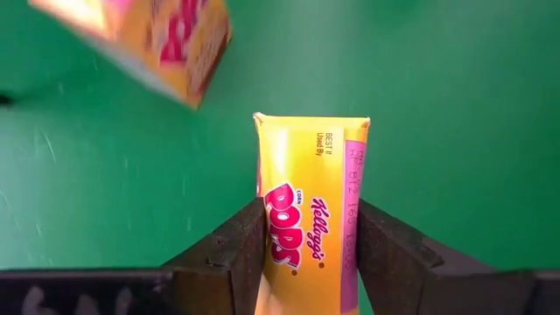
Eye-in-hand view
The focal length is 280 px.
what depth is the surface at column 485, row 156 at

About 24.1 cm.

Which object lies further away from the lens, the yellow cereal box at pixel column 311, row 205 or the surface at column 531, row 166?

The surface at column 531, row 166 is deeper.

Compute the depth of the surface at column 317, row 252 in camera coordinates.

Close to 8.9 cm.

Please report the distance between the lens and the surface at column 55, row 162.

It's roughly 22.0 cm from the lens.

distance from camera to the surface at column 227, row 207?

It's 22.6 cm away.

Is the camera closer to the surface at column 141, row 20 than to the surface at column 477, row 24? Reply YES or NO.

YES

